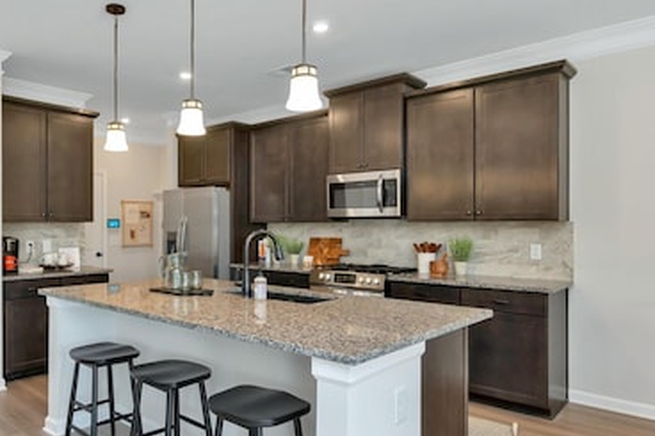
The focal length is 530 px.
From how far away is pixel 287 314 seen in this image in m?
2.36

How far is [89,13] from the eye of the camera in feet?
10.5

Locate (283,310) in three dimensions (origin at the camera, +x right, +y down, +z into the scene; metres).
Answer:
(-0.21, 0.44, 2.46)

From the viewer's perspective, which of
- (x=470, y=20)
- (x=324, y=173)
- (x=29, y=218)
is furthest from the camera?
(x=324, y=173)

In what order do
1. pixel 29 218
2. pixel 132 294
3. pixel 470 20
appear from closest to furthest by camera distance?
pixel 132 294, pixel 470 20, pixel 29 218

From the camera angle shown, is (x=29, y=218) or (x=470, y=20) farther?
(x=29, y=218)

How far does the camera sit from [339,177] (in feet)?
16.3

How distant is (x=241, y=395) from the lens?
2.12 m

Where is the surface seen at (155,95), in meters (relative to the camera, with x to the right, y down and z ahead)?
(-1.77, -1.26, 5.25)

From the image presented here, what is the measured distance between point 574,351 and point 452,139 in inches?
71.3

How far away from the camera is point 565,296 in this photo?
4.20 meters

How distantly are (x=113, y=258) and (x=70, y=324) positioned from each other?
3776 mm

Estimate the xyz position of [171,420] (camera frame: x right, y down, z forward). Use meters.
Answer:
(-0.72, 0.93, 2.31)

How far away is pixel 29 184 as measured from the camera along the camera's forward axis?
14.7ft

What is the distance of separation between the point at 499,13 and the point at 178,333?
9.24 ft

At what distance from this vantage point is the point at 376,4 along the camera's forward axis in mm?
3361

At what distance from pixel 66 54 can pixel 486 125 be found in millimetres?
3291

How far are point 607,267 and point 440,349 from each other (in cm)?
228

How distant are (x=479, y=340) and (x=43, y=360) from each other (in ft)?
11.7

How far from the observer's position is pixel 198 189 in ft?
19.1

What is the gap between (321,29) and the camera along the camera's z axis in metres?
3.70

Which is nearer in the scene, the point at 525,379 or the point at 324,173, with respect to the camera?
the point at 525,379

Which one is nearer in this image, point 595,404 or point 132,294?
point 132,294
